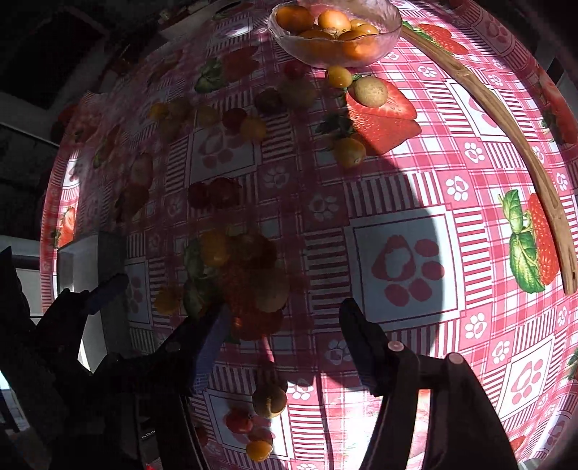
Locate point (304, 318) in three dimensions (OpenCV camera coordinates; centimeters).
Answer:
(1.3, 4.6, 13.7)

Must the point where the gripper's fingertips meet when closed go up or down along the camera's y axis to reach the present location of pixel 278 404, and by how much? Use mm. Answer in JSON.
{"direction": "down", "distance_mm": 67}

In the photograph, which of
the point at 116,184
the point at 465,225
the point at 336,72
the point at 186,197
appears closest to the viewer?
the point at 465,225

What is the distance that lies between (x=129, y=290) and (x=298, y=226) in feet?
0.625

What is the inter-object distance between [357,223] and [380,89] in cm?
10.0

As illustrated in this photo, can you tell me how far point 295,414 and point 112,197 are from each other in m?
0.316

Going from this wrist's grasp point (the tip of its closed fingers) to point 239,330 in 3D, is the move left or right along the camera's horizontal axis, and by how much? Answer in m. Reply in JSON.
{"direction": "left", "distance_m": 0.033}

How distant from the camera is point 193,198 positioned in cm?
15.9

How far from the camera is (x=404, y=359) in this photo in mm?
66

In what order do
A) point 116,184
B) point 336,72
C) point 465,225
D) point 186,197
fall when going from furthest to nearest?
point 116,184 > point 186,197 > point 336,72 > point 465,225

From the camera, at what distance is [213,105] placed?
186 mm

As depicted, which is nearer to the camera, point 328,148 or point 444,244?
point 444,244

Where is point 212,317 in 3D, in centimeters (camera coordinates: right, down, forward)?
(-3.4, 3.4, 9.8)

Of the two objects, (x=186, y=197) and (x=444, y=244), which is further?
(x=186, y=197)

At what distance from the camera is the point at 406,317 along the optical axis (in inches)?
4.62

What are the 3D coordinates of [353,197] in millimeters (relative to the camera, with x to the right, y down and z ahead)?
(45, -32, 136)

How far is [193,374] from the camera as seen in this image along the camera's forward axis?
66mm

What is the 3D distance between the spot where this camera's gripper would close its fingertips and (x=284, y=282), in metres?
0.015

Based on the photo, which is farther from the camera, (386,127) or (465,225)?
(386,127)

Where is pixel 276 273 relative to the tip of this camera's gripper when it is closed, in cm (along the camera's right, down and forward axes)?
(-0.5, -2.1, 0.3)

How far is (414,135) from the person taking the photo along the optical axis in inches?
4.95

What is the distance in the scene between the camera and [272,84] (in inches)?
6.59

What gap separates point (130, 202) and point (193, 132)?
0.107 metres

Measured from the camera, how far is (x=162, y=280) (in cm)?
17.8

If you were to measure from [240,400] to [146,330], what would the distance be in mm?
115

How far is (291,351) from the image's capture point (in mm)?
137

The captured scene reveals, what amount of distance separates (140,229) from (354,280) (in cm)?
20.6
